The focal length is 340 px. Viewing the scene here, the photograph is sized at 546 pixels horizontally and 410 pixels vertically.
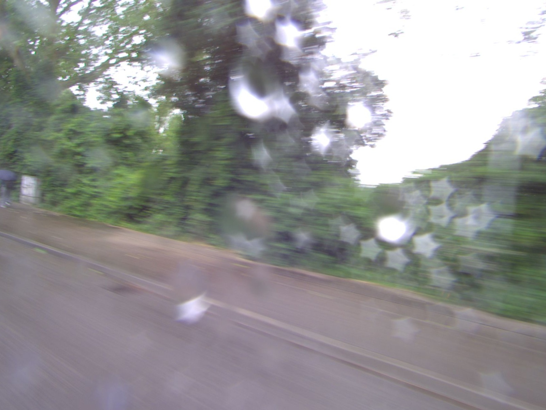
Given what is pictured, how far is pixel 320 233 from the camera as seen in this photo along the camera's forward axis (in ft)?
26.8

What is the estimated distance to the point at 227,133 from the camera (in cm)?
1072

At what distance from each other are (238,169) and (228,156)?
545 millimetres

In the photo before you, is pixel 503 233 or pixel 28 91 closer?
pixel 503 233

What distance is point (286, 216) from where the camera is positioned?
346 inches

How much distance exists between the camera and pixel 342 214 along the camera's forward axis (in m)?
8.48

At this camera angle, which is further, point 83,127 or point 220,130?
point 83,127

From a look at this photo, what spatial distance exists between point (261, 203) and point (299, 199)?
3.79ft

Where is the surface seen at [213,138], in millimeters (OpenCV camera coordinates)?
(-2035, -2191, 11707)

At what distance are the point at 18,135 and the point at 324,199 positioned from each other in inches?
717

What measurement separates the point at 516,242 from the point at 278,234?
17.1ft

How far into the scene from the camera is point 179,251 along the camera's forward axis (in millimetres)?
9160

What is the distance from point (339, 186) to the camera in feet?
29.9

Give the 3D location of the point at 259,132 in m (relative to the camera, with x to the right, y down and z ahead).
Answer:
(-0.38, -2.02, 9.82)

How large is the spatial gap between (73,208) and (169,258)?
372 inches

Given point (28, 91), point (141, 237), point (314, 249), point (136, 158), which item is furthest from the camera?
point (28, 91)

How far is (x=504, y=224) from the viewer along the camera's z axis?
6.40 meters

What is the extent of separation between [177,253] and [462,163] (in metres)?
7.24

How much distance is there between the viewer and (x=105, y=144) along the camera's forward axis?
51.8ft

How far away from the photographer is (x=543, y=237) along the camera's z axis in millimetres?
6343

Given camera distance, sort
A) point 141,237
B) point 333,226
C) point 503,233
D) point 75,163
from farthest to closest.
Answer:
point 75,163, point 141,237, point 333,226, point 503,233

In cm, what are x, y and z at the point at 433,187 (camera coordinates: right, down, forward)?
(361, -38, 744)

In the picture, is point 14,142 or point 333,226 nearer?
point 333,226
